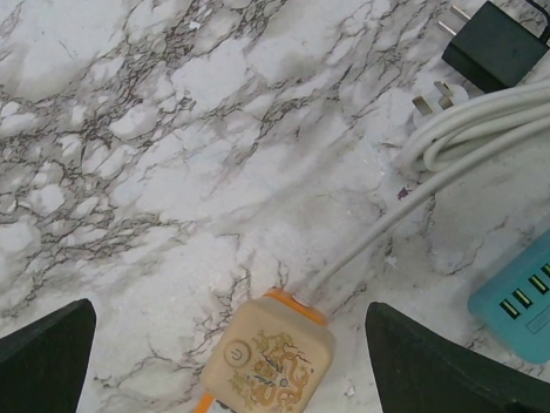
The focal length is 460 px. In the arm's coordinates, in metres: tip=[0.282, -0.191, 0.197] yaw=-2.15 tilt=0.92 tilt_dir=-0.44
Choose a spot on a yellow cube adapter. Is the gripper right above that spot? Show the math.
Yellow cube adapter: at (267, 364)
Spot straight below the gripper: (287, 286)
Error right in the image ≈ 0.000 m
Error up in the image ≈ -0.036 m
Image right, in the arm's axes = (cos(yaw), sin(yaw)) = (cos(-2.15), sin(-2.15)) = (-0.547, -0.837)
Image up, in the arm's axes = (-sin(yaw), cos(yaw)) = (0.837, -0.547)
Move = error right * image right + error up * image up = 0.000 * (-0.547, -0.837) + (-0.036) * (0.837, -0.547) = (-0.030, 0.020) m
Goal = tip + move = (0.282, -0.191) + (-0.030, 0.020) = (0.252, -0.171) m
Distance to move = sqrt((-0.030)^2 + 0.020^2) = 0.036 m
Lined up (within 0.02 m)? 0.036 >= 0.02, so no
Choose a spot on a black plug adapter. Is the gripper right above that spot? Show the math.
Black plug adapter: at (493, 52)
Spot straight below the gripper: (287, 286)
Error right in the image ≈ 0.130 m
Error up in the image ≈ 0.145 m
Image right, in the arm's axes = (cos(yaw), sin(yaw)) = (cos(-2.15), sin(-2.15)) = (-0.547, -0.837)
Image up, in the arm's axes = (-sin(yaw), cos(yaw)) = (0.837, -0.547)
Move = error right * image right + error up * image up = 0.130 * (-0.547, -0.837) + 0.145 * (0.837, -0.547) = (0.050, -0.188) m
Goal = tip + move = (0.282, -0.191) + (0.050, -0.188) = (0.332, -0.379) m
Distance to move = sqrt(0.050^2 + (-0.188)^2) = 0.195 m
Lined up (within 0.02 m)? 0.195 >= 0.02, so no
